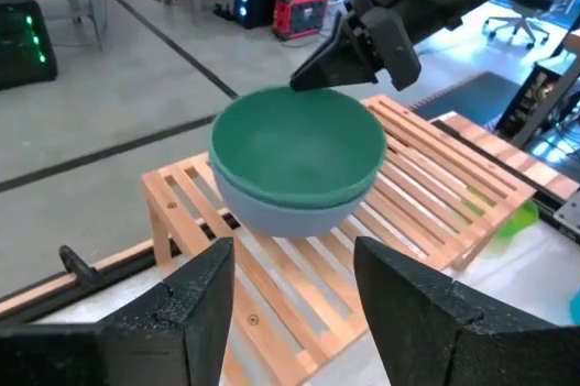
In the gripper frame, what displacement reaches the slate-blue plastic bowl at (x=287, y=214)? 0.9cm right, 5.6cm down and 15.9cm forward.
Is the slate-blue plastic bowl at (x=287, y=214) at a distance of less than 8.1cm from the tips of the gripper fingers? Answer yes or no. No.
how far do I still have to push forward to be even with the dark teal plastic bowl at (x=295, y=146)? About 25.7cm.
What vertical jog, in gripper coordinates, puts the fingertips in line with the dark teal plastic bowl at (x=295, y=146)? 2.4cm down.
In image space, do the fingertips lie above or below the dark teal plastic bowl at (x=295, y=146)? Below.
